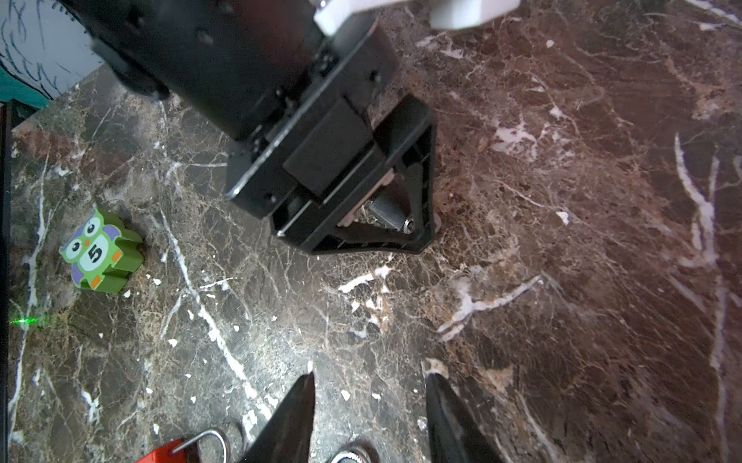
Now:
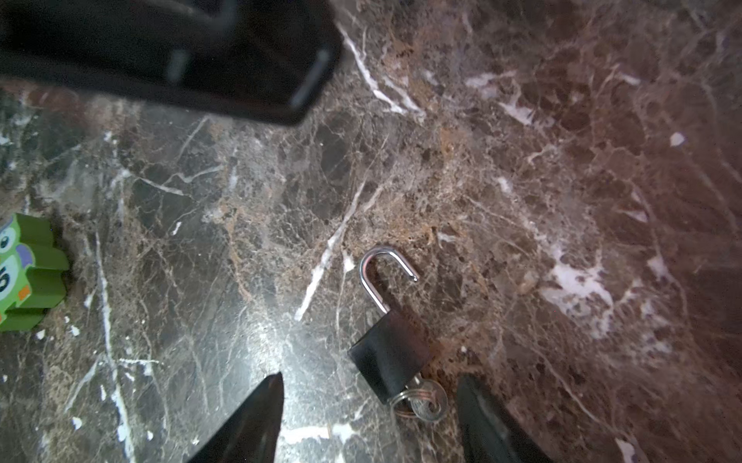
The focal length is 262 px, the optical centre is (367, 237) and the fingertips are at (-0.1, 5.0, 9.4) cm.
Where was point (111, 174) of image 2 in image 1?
[165, 168]
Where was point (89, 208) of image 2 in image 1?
[151, 196]
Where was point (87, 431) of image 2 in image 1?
[183, 345]
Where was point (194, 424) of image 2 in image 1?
[270, 307]
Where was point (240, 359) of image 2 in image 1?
[298, 253]
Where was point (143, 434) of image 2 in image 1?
[231, 329]
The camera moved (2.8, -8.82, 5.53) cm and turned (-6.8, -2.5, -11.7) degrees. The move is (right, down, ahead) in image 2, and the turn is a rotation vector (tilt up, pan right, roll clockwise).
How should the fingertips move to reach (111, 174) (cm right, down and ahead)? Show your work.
In image 1: (165, 168)
Lens distortion: small
With the camera's turn undone = (165, 168) rotated by (6.8, 2.5, 11.7) degrees = (195, 97)
Disparity in x = 195 - 111 = 84 px
Pixels from centre = 195 - 367 = -172 px
Depth = (focal length * move right - pixels from centre * move ahead) / disparity = (262 * 2.8 - (-172) * 5.53) / 84 = (733.6 - (-951.16)) / 84 = 1684.76 / 84 = 20.1 cm
Right of the camera ~ -19.7 cm
Down from the camera ~ -4.6 cm
Offset = (right, down, depth) - fingertips = (-19.7, -4.6, 20.1) - (-0.1, 5.0, 9.4) = (-19.6, -9.6, 10.7) cm
Is that point where the fingertips would close? no
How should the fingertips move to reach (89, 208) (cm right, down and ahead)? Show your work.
In image 1: (151, 196)
Lens distortion: small
With the camera's turn undone = (151, 196) rotated by (6.8, 2.5, 11.7) degrees = (178, 123)
Disparity in x = 178 - 89 = 89 px
Pixels from centre = 178 - 367 = -189 px
Depth = (focal length * move right - pixels from centre * move ahead) / disparity = (262 * 2.8 - (-189) * 5.53) / 89 = (733.6 - (-1045.17)) / 89 = 1778.77 / 89 = 20.0 cm
Right of the camera = (x - centre x) * depth / focal length = (89 - 367) * 20.0 / 262 = -21.2 cm
Down from the camera = (y - centre y) * depth / focal length = (208 - 237) * 20.0 / 262 = -2.2 cm
Offset = (right, down, depth) - fingertips = (-21.2, -2.2, 20.0) - (-0.1, 5.0, 9.4) = (-21.1, -7.2, 10.6) cm
Is that point where the fingertips would close? no
